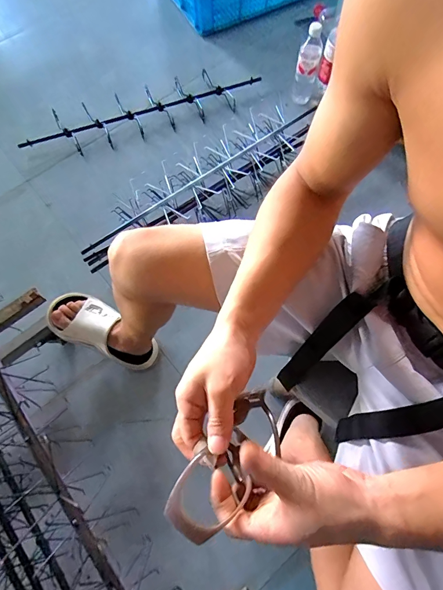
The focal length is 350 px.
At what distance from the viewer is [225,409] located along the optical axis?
0.310 m

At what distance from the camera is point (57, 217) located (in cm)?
92.7

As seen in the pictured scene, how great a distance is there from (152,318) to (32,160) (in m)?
0.724

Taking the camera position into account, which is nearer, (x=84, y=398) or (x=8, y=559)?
(x=8, y=559)

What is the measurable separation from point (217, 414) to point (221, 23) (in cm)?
133.3

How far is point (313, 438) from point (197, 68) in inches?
49.57

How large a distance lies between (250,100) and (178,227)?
0.813 meters

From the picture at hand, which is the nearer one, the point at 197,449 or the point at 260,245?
the point at 197,449

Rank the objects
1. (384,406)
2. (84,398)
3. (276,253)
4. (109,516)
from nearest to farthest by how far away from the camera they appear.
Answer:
(276,253)
(384,406)
(109,516)
(84,398)

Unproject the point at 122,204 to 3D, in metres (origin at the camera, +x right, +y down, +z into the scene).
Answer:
(-0.244, -0.225, 0.871)

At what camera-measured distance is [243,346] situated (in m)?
0.331

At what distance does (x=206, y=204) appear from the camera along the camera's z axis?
0.893m

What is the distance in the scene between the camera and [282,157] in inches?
36.35

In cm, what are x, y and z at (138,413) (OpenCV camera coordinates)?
(-18.5, 26.6, 78.5)

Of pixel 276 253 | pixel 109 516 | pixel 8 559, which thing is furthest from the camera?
pixel 109 516

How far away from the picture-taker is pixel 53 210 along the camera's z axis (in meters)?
0.930

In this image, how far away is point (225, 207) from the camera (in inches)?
35.39

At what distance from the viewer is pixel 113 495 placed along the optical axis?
0.706 m

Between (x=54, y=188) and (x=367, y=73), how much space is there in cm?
91.2

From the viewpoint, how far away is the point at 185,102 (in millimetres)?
1040

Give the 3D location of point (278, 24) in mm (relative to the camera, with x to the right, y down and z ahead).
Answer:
(194, -920, 1196)

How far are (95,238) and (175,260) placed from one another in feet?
1.673
